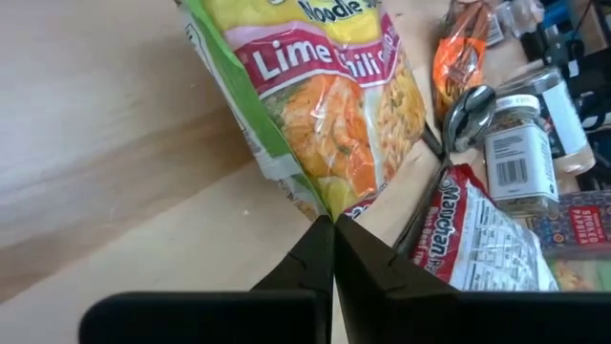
What distance separates the silver ramen pack at (x=476, y=243) from the camera, in mm? Tell me briefly. Answer: Roughly 180 mm from the viewpoint.
What distance separates the spot at pixel (x=404, y=17) from the camera, in mm? Tell me briefly. Answer: Roughly 249 mm from the viewpoint.
What distance separates the spot at pixel (x=542, y=176) from the camera, in mm? Tell me briefly. Answer: Roughly 256 mm from the viewpoint.
What distance separates the spoon at (x=468, y=114) from the camera, in mm? Tell me briefly. Answer: Roughly 246 mm from the viewpoint.
What distance separates the noodle packet at (x=321, y=114) from the camera, in mm? Tell me briefly. Answer: Roughly 95 mm from the viewpoint.
What distance separates the spot at pixel (x=137, y=269) from the camera, in mm? Tell me briefly. Answer: Roughly 101 mm from the viewpoint.
How far from the camera would you say the spot at pixel (x=15, y=292) is, in mm? Answer in a sentence. Answer: It's roughly 82 mm from the lens.
What distance separates the spot at pixel (x=241, y=31) from the camera, in mm? Tell me briefly. Answer: Looks like 88 mm.
